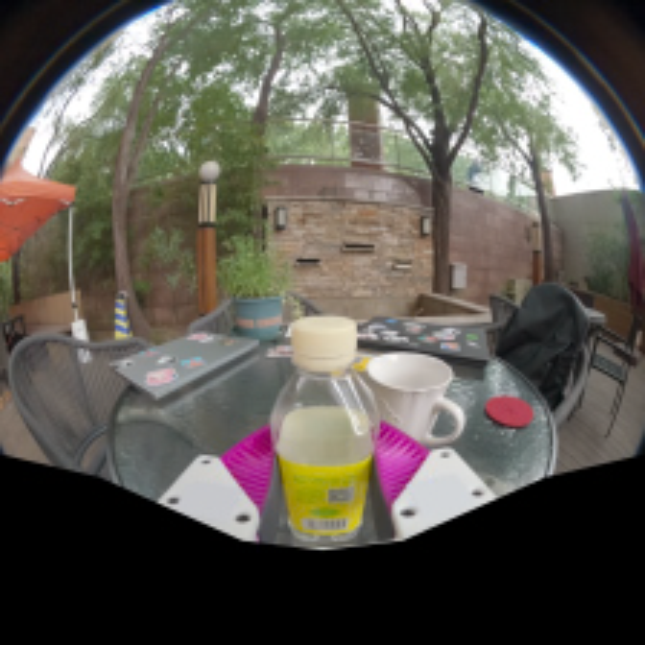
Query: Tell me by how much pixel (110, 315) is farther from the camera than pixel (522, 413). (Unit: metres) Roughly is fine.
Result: about 2.3 meters
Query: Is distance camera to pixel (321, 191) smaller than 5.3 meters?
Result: yes
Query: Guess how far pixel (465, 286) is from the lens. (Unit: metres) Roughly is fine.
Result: about 3.6 meters
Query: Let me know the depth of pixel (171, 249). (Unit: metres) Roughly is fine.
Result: about 2.2 meters
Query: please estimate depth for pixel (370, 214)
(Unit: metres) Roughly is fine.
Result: about 3.3 meters
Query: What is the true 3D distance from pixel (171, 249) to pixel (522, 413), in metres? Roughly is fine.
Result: about 2.8 meters
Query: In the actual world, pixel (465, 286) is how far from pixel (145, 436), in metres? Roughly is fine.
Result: about 4.3 meters
